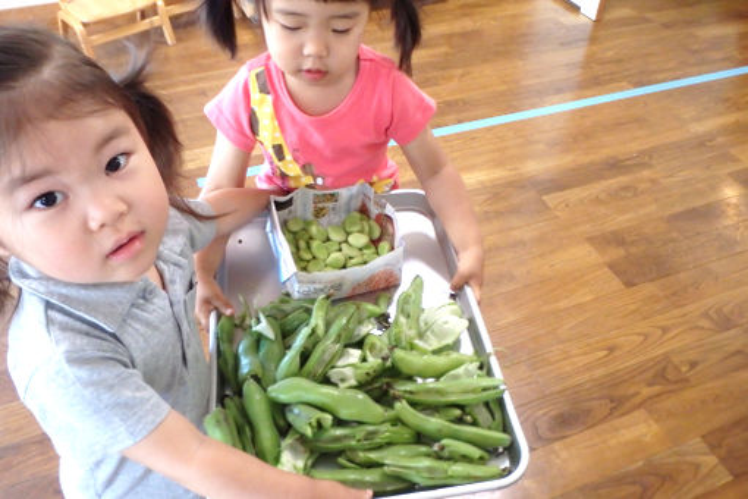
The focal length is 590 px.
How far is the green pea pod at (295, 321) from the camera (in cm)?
79.2
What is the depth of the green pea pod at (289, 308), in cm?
80.1
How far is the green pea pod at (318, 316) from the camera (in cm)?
75.6
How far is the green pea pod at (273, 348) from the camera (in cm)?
74.9
